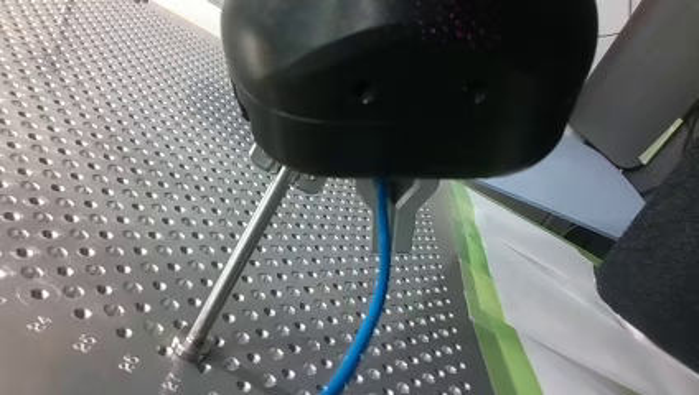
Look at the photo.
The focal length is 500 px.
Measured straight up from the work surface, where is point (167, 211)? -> 0.0 centimetres
